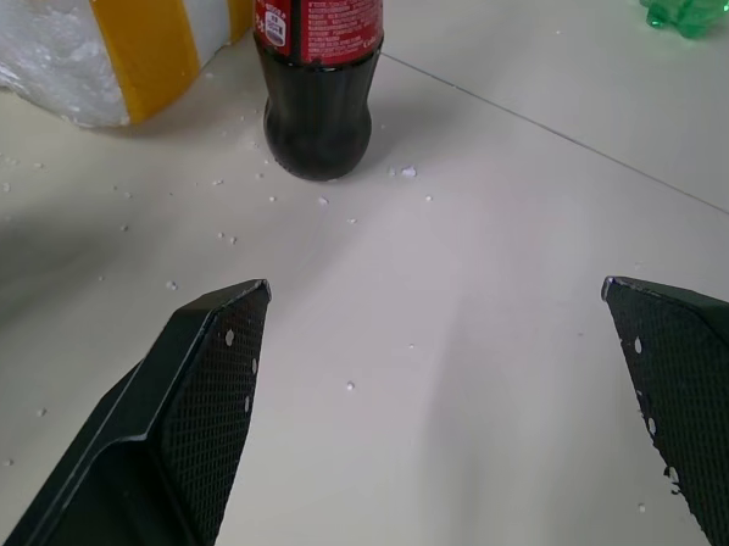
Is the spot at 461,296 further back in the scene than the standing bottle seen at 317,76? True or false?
true
